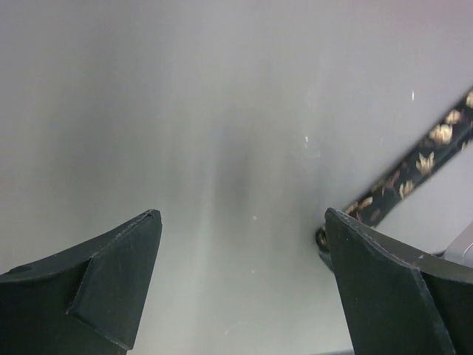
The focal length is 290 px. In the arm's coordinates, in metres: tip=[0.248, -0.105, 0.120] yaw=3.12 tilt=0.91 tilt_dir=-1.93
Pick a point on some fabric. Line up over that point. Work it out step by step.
Fabric: pixel (451, 136)
Where the gripper would land: (194, 197)
Gap right in the image ≈ 0.316 m
Gap up in the image ≈ 0.064 m
Image right, in the arm's axes = (cos(yaw), sin(yaw)) = (cos(3.12), sin(3.12)) = (-1.000, 0.022)
Image up, in the arm's axes = (-sin(yaw), cos(yaw)) = (-0.022, -1.000)
Move = gap right × image right + gap up × image up = 0.316 × (-1.000, 0.022) + 0.064 × (-0.022, -1.000) = (-0.317, -0.057) m
Target = tip + move = (0.248, -0.105) + (-0.317, -0.057) = (-0.069, -0.162) m
Length of the move = √((-0.317)² + (-0.057)²) = 0.322 m
Lined up already (within 0.02 m)? 0.322 ≥ 0.02, so no
